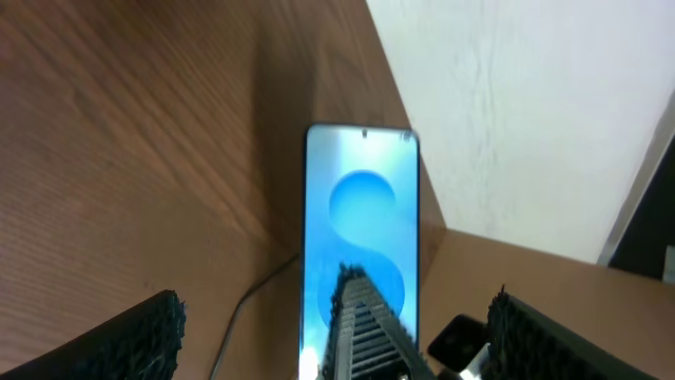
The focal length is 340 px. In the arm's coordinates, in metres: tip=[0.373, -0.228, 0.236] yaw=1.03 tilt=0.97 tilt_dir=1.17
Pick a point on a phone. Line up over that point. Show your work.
Phone: pixel (362, 158)
Going straight down, the gripper lands at: (35, 167)
Error right in the image ≈ 0.112 m
Error up in the image ≈ 0.011 m
Image right, in the arm's axes = (cos(yaw), sin(yaw)) = (cos(1.03), sin(1.03)) = (0.515, 0.857)
Image up, in the arm's axes = (-sin(yaw), cos(yaw)) = (-0.857, 0.515)
Move = error right × image right + error up × image up = 0.112 × (0.515, 0.857) + 0.011 × (-0.857, 0.515) = (0.048, 0.102) m
New position = tip + move = (0.373, -0.228) + (0.048, 0.102) = (0.421, -0.126) m
Length of the move = √(0.048² + 0.102²) = 0.113 m
Already lined up (within 0.02 m)? 0.113 ≥ 0.02, so no
